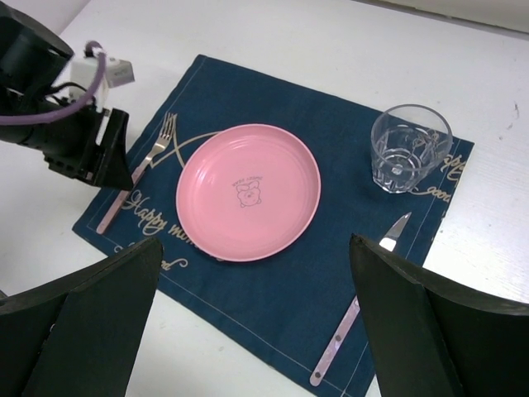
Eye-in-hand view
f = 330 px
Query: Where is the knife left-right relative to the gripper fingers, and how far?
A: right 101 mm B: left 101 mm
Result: A
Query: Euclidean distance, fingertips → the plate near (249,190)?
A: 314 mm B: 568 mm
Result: A
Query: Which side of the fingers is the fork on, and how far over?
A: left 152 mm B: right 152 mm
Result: A
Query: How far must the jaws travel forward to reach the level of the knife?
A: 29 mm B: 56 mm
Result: B
